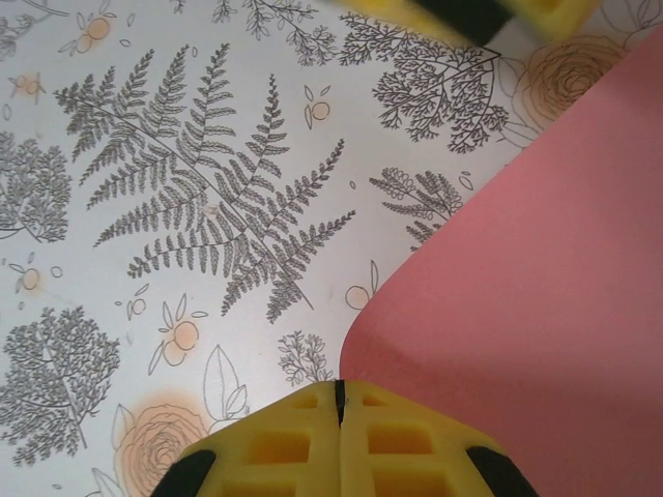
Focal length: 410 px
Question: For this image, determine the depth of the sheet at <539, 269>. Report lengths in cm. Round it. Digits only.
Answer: 12

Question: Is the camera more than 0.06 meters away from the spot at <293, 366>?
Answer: Yes.

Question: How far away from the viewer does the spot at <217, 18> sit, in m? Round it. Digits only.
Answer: 0.18

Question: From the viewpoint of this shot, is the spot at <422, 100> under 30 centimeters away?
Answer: Yes.

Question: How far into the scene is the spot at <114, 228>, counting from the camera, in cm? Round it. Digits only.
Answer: 17

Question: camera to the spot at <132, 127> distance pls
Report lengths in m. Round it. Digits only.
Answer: 0.18

